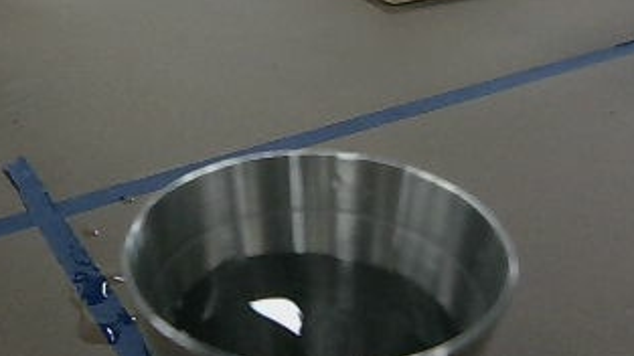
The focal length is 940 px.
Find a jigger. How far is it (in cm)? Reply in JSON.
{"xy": [321, 290], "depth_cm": 20.1}
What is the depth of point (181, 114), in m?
0.409
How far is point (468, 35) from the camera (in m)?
0.488
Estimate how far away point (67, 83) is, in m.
0.435
